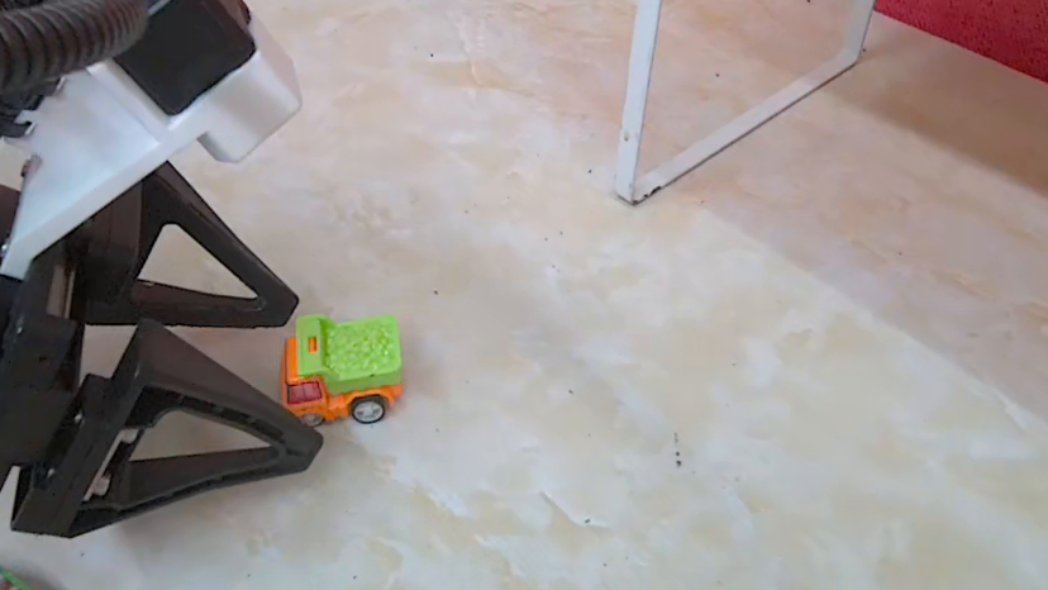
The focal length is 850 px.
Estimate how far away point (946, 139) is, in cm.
45.9
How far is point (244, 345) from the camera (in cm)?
35.6
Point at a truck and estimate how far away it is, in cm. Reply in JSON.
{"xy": [338, 358], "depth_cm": 31.4}
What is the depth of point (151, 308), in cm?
31.7
